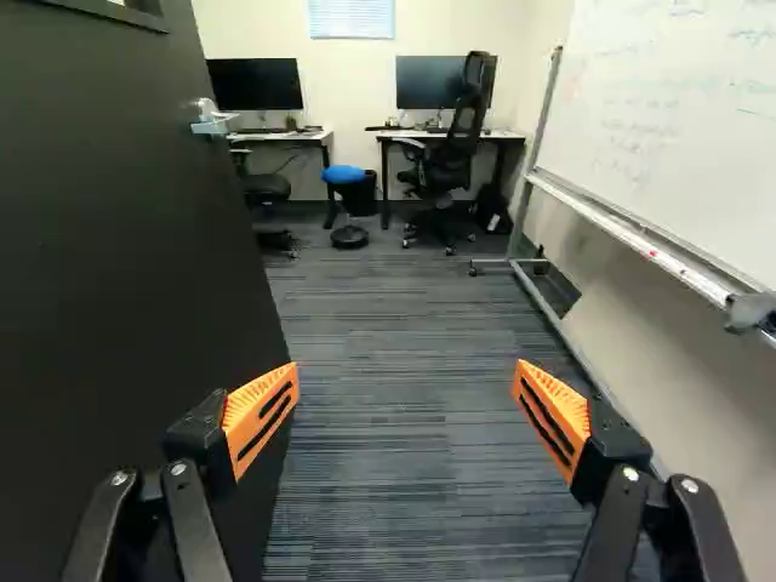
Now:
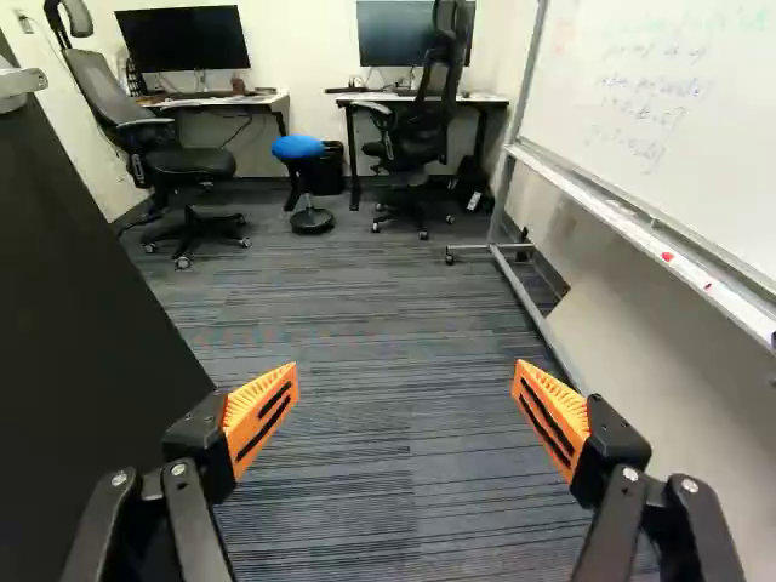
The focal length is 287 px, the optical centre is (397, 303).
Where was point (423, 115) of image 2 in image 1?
[452, 149]
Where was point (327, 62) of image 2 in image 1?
[367, 105]
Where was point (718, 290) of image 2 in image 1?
[690, 274]
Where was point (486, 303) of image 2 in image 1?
[507, 308]
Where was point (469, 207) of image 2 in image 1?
[489, 228]
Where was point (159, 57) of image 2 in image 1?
[227, 99]
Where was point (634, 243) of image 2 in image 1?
[629, 244]
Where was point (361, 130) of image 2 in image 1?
[394, 161]
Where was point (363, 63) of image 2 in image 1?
[398, 106]
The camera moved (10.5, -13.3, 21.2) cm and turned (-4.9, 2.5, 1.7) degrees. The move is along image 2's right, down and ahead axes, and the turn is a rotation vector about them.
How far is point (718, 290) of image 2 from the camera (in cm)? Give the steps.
Same point in image 1: (690, 274)
Lens distortion: too large to triangulate
Depth by eye ≈ 52.5 cm
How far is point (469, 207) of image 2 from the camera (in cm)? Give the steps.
Same point in image 1: (489, 228)
Lens distortion: small
With the camera's turn undone = (489, 228) rotated by (4.9, -2.5, -1.7) degrees = (475, 200)
Parallax in y = 200 − 207 = -7 px, too small to triangulate
Depth by eye ≈ 233.3 cm
